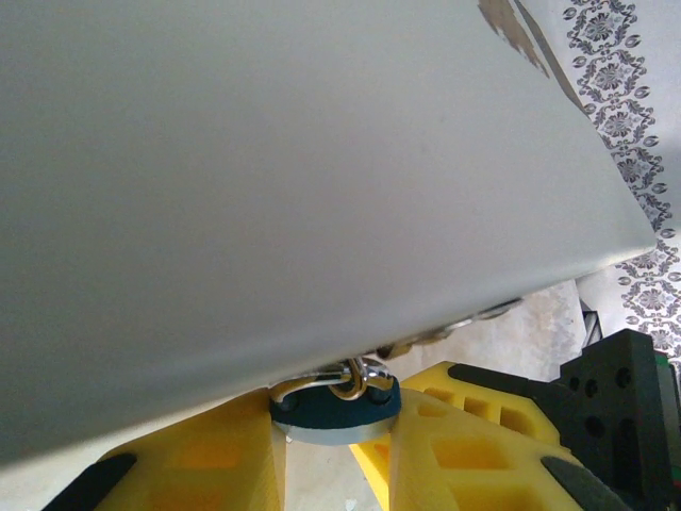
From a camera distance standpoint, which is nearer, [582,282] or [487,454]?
[487,454]

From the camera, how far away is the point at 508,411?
12.9 centimetres

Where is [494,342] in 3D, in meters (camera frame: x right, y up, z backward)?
(0.132, -0.068, -0.343)

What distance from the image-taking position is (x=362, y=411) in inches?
3.08

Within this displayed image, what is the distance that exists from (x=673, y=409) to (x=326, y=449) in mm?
135

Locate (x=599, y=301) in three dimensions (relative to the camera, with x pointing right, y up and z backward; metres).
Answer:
(0.384, -0.062, -0.599)

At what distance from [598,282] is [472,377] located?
56.4cm

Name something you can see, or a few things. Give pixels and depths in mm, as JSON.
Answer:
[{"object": "small silver key", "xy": [315, 406], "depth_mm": 78}]

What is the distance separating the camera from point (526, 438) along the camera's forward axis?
7.0 centimetres

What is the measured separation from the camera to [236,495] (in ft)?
0.180

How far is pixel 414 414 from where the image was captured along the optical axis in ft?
0.258

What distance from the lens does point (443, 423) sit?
75 mm

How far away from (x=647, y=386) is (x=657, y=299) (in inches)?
21.45

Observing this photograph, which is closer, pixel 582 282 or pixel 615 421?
pixel 615 421

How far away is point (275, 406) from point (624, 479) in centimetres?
10.6

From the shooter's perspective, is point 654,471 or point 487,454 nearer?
point 487,454

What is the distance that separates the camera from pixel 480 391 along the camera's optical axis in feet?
0.436

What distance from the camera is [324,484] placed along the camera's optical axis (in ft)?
0.631
